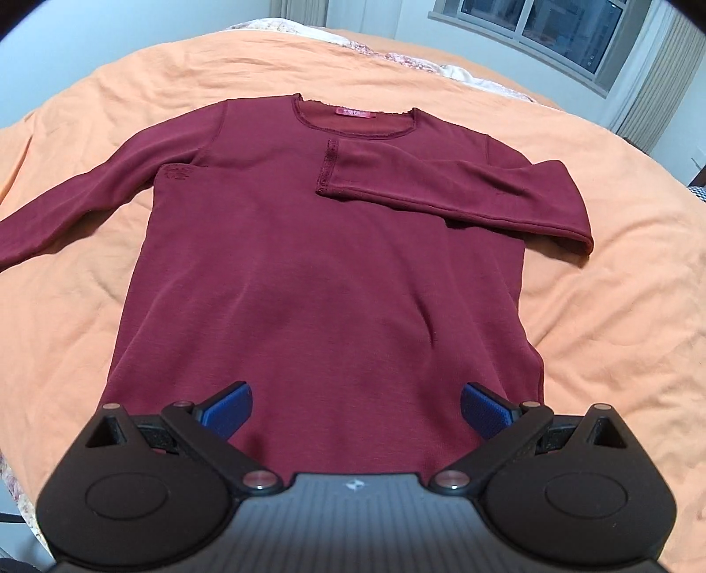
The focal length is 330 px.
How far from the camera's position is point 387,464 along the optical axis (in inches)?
8.08

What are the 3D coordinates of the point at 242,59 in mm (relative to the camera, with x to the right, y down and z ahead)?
(-235, -500, 473)

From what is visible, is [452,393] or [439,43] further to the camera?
[439,43]

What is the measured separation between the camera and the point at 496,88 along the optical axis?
593 millimetres

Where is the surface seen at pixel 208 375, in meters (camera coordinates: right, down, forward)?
(-0.110, 0.045, 0.216)

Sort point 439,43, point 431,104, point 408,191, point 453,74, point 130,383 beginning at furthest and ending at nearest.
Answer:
point 439,43 > point 453,74 > point 431,104 > point 408,191 > point 130,383

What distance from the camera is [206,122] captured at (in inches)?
14.25

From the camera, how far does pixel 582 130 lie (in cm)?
47.9

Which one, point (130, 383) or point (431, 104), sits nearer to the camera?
point (130, 383)

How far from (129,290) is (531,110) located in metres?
0.737

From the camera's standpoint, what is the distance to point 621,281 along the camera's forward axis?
28.6 centimetres

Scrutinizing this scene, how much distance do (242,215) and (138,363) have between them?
0.550 feet

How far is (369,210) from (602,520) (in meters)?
0.310

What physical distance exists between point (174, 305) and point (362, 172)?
0.239 m

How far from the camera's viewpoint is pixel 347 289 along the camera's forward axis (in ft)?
0.869

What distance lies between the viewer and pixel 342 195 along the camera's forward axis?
32.0cm

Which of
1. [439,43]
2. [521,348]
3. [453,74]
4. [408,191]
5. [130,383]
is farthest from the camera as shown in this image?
[439,43]

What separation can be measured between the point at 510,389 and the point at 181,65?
0.792m

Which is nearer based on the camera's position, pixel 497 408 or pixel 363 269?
pixel 497 408

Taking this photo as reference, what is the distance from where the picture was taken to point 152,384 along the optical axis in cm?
20.0

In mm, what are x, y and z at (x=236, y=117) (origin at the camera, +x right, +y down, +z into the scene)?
(-175, -273, 376)

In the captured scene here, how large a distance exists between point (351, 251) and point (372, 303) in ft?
0.176

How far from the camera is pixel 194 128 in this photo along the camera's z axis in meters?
0.351
